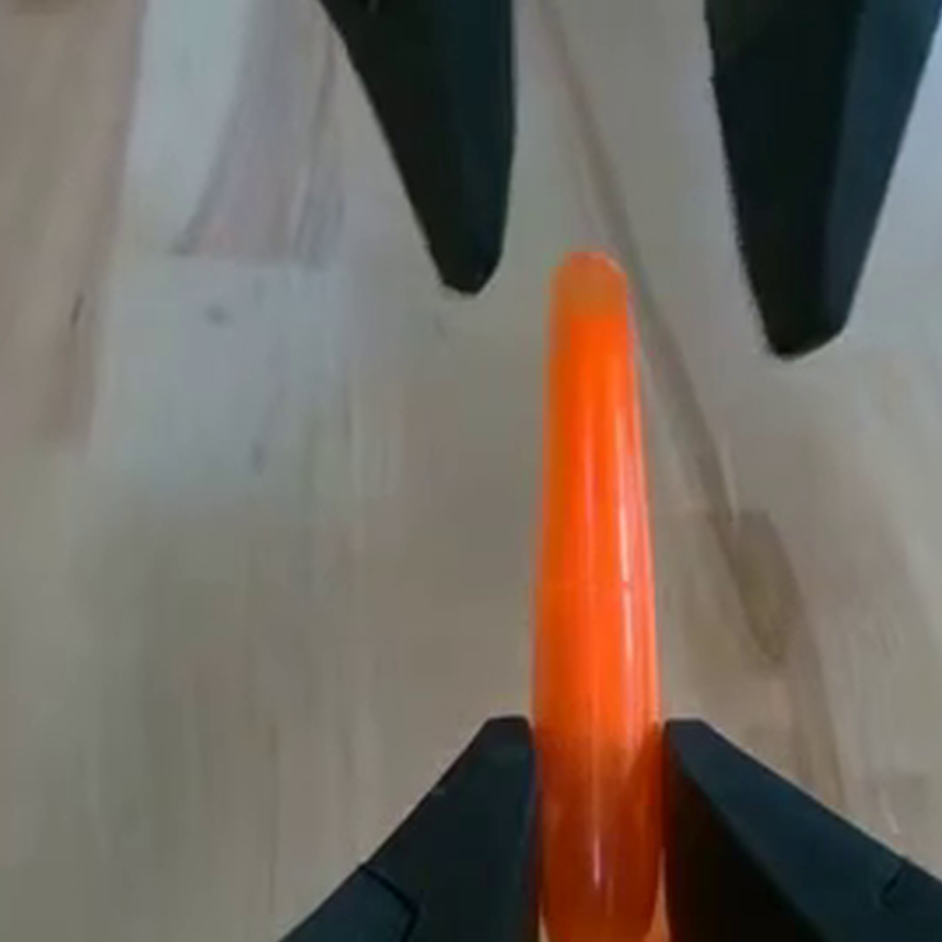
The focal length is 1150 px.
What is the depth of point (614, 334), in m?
0.139
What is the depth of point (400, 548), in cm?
17.7
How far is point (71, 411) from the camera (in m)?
0.187
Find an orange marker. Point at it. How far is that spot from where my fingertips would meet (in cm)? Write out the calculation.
Where the fingertips would meet: at (618, 781), depth ≈ 10.9 cm
Orange marker: at (597, 688), depth ≈ 11.2 cm
Ahead = object depth − fingertip depth = 11.2 − 10.9 = 0.3 cm
Right of the fingertips ≈ -0.2 cm
Down from the fingertips ≈ -0.9 cm
Distance = √(ahead² + right² + down²) = √(0.3² + (-0.2)² + (-0.9)²) = 1.0 cm
